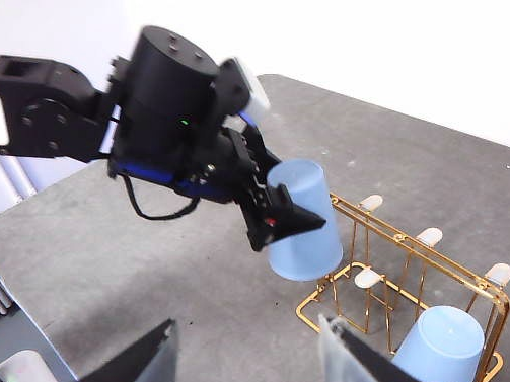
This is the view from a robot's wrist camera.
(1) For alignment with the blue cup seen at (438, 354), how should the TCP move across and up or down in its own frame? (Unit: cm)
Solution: 15.6 cm right / 16.0 cm down
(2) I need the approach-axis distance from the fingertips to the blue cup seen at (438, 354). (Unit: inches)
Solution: 8.5 in
